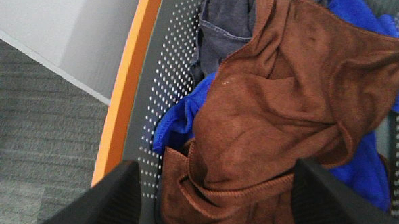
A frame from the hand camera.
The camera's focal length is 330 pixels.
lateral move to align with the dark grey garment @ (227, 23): Right 0.7 inches
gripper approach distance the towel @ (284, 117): 8.3 inches
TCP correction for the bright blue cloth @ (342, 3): Right 6.3 inches, up 1.3 inches
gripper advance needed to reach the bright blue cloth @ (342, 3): 12.7 inches
